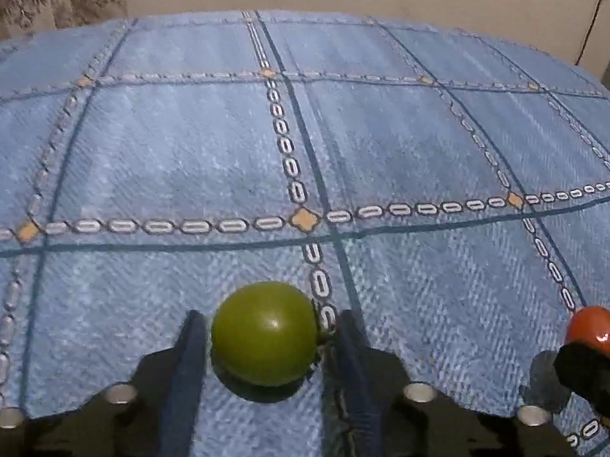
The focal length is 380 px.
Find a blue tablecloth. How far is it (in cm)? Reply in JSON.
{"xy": [171, 167], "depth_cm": 18.4}
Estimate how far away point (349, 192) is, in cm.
18.2
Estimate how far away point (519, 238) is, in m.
0.171
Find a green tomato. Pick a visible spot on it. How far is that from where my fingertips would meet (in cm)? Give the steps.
Where the fingertips would meet: at (266, 327), depth ≈ 13.1 cm
Green tomato: at (263, 333), depth ≈ 10.7 cm
Forward = object depth − fingertip depth = 10.7 − 13.1 = -2.4 cm
Right of the fingertips ≈ -0.1 cm
Down from the fingertips ≈ -0.4 cm
Distance = √(forward² + right² + down²) = √((-2.4)² + (-0.1)² + (-0.4)²) = 2.4 cm
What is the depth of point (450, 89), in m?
0.263
